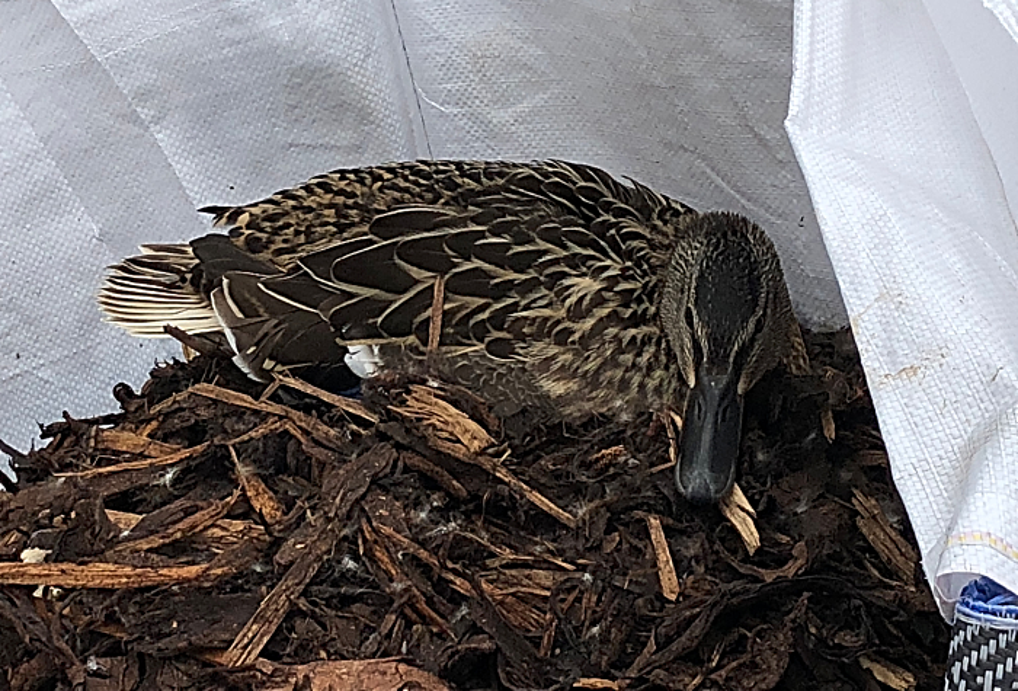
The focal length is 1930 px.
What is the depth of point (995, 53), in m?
0.664
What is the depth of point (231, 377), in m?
0.956
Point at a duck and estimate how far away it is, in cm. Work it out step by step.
Position in the image: (493, 294)
Edge pixels: (115, 265), (796, 329)
Apparent size = √((796 − 115)² + (329 − 265)²) = 684 px
Actual size ≈ 32.1 cm
Depth = focal length × actual size ÷ apparent size = 1930 × 32.1 ÷ 684 = 90.6 cm
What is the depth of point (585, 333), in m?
0.900
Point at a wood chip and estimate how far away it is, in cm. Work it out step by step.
Position in the image: (311, 554)
Edge pixels: (233, 665), (384, 444)
Apparent size = √((384 − 233)² + (665 − 444)²) = 268 px
Actual size ≈ 11.5 cm
Depth = focal length × actual size ÷ apparent size = 1930 × 11.5 ÷ 268 = 82.8 cm
